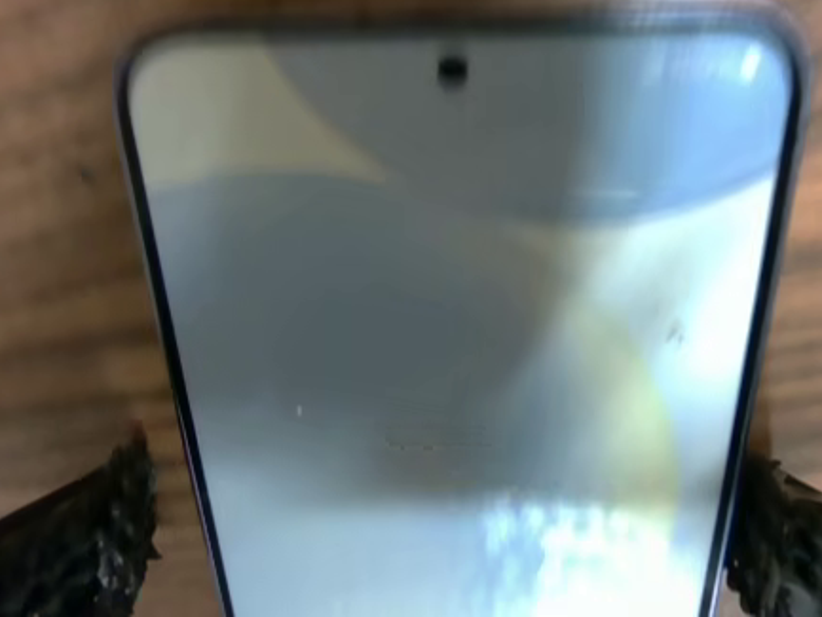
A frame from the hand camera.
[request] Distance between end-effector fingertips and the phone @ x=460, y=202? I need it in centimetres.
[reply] My estimate: 4.8 centimetres.
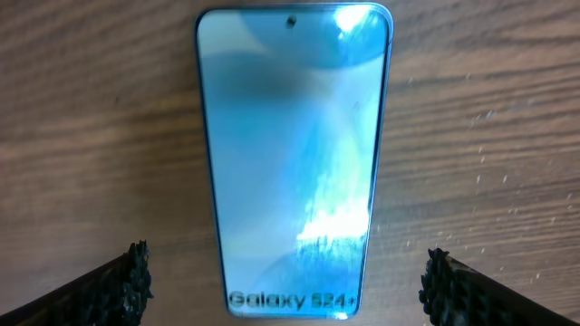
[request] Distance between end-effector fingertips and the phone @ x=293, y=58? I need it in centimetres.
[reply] My estimate: 7.6 centimetres.
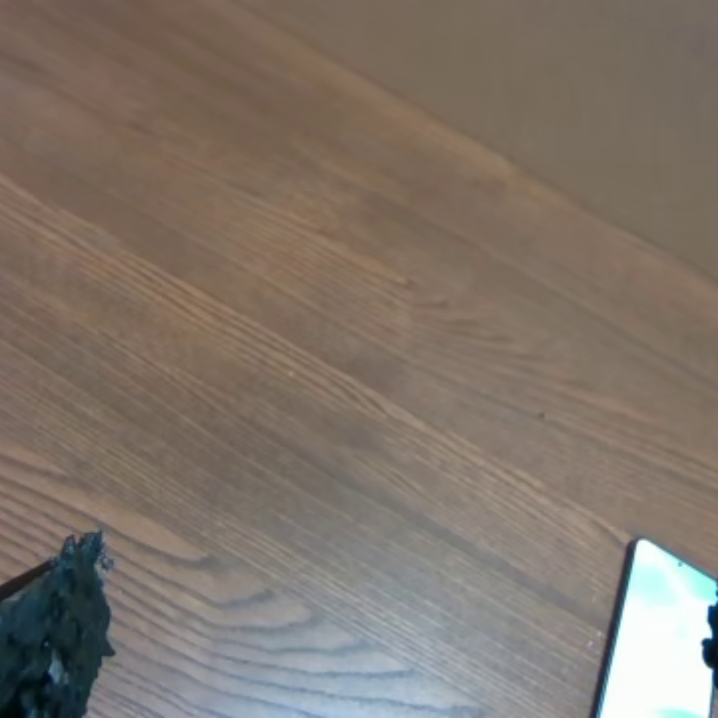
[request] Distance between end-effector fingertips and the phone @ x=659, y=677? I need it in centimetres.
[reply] My estimate: 39.9 centimetres.
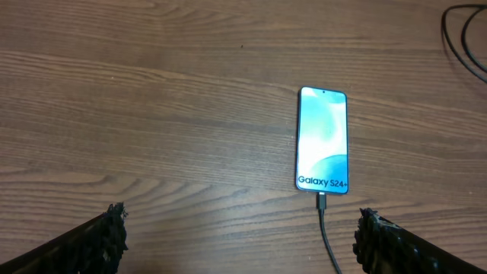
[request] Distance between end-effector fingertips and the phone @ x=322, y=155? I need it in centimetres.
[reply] My estimate: 27.9 centimetres.
